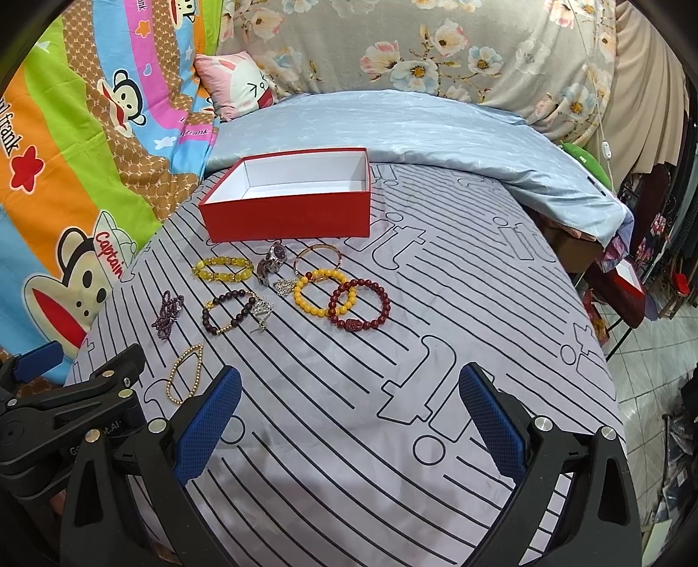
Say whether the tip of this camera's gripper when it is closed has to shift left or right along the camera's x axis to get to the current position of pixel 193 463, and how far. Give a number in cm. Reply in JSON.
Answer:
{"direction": "left", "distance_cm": 5.0}

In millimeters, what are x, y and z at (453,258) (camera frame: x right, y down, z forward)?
(127, -43, 317)

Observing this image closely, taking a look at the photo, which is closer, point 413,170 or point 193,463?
point 193,463

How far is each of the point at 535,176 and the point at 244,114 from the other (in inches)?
40.83

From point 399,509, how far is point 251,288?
0.263 m

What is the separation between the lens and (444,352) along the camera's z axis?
0.234m

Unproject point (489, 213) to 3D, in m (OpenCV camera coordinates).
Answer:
(0.228, -0.131, 0.390)

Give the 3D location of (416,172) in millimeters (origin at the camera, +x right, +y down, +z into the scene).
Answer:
(130, -238, 486)

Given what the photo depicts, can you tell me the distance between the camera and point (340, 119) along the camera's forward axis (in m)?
0.684

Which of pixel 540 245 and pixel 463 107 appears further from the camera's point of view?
pixel 463 107

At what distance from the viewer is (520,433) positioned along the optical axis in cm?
6.1

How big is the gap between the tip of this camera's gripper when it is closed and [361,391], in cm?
9.4

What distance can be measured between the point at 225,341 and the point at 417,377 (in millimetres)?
185

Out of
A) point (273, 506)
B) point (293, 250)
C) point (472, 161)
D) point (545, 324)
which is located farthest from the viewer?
point (472, 161)

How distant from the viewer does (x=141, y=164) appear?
1.338 feet

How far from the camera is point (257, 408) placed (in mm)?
200

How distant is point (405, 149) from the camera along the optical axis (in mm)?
499

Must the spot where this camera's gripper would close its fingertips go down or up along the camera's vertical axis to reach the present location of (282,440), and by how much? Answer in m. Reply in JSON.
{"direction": "down", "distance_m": 0.078}

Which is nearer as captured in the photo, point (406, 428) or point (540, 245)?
point (406, 428)

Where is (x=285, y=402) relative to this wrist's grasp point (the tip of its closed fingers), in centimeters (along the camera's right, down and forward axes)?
(-5.4, 5.3, 7.6)

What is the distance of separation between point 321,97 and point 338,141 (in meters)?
0.663

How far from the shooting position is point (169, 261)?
1.072 ft

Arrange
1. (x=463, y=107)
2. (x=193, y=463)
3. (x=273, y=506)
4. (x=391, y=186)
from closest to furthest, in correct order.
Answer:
(x=193, y=463)
(x=273, y=506)
(x=391, y=186)
(x=463, y=107)

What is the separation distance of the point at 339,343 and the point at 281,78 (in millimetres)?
1312

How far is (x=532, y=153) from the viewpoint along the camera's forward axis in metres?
0.625

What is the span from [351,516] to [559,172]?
888 millimetres

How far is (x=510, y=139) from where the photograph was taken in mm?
704
